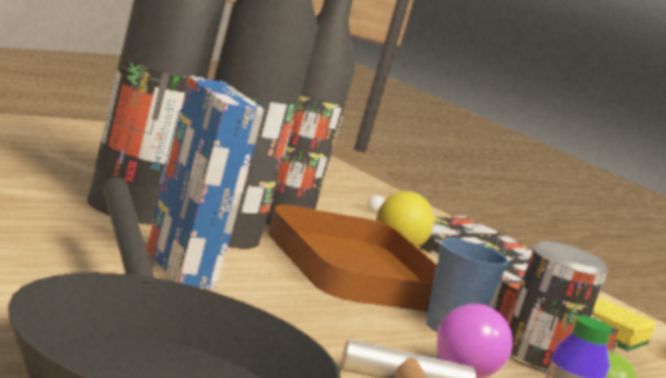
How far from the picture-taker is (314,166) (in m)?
1.456

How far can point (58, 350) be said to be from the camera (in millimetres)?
968

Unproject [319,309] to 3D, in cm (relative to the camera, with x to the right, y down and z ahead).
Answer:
(-1.3, 11.3, 123.1)

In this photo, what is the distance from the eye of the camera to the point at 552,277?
1.211 meters

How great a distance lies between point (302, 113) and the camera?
56.53 inches

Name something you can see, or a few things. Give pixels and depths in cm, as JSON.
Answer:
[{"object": "ball", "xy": [407, 215], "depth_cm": 148.3}]

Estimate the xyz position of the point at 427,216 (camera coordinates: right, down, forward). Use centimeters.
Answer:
(10.7, 3.1, 149.3)

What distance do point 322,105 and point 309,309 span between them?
293 millimetres

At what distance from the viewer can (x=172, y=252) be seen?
3.953 feet

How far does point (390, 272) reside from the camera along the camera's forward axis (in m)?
1.404

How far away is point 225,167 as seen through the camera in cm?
116.8

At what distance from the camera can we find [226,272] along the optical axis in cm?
126.3

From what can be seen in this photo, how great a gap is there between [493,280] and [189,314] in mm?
327
